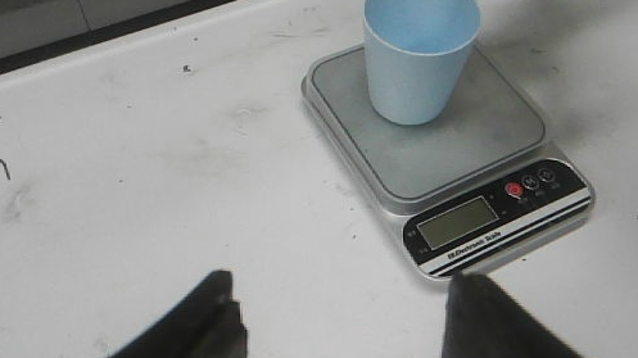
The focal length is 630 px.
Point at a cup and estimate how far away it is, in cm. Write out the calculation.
Location: (421, 19)
Opposite edges: (365, 50), (470, 50)
Size in the image = 470 - 365 = 105 px
Physical size ≈ 6.5 cm
Depth = focal length × physical size / size in the image = 630 × 6.5 / 105 = 39.0 cm
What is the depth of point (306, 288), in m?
0.412
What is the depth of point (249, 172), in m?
0.464
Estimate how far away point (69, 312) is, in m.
0.396
